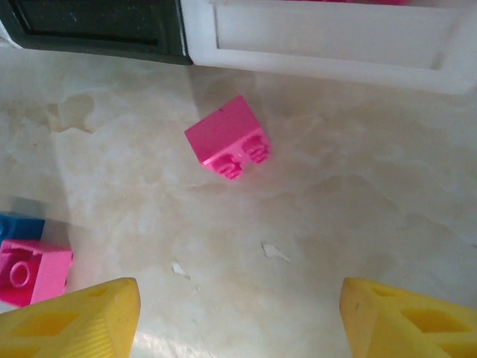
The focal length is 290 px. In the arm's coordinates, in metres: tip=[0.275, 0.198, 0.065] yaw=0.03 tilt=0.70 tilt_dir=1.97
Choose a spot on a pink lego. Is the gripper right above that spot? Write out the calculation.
Pink lego: pixel (229, 139)
Spot straight below the gripper: (271, 273)
Offset right in the picture ≈ -0.011 m
Offset up in the picture ≈ 0.059 m
Picture right, in the arm's axes = (cos(yaw), sin(yaw)) = (cos(0.03), sin(0.03)) = (1.000, 0.030)
Picture up, in the arm's axes = (-sin(yaw), cos(yaw)) = (-0.030, 1.000)
Move = offset right · picture right + offset up · picture up = -0.011 · (1.000, 0.030) + 0.059 · (-0.030, 1.000) = (-0.013, 0.059) m
Target = tip + move = (0.275, 0.198) + (-0.013, 0.059) = (0.262, 0.257) m
Distance to move = √((-0.013)² + 0.059²) = 0.060 m
Lined up (within 0.02 m)? 0.060 ≥ 0.02, so no
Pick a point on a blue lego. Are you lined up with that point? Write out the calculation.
Blue lego: pixel (17, 227)
Spot straight below the gripper: (271, 273)
Offset right in the picture ≈ -0.146 m
Offset up in the picture ≈ 0.023 m
Picture right, in the arm's axes = (cos(yaw), sin(yaw)) = (cos(0.03), sin(0.03)) = (1.000, 0.030)
Picture up, in the arm's axes = (-sin(yaw), cos(yaw)) = (-0.030, 1.000)
Move = offset right · picture right + offset up · picture up = -0.146 · (1.000, 0.030) + 0.023 · (-0.030, 1.000) = (-0.147, 0.019) m
Target = tip + move = (0.275, 0.198) + (-0.147, 0.019) = (0.128, 0.217) m
Distance to move = √((-0.147)² + 0.019²) = 0.148 m
Lined up (within 0.02 m)? 0.148 ≥ 0.02, so no
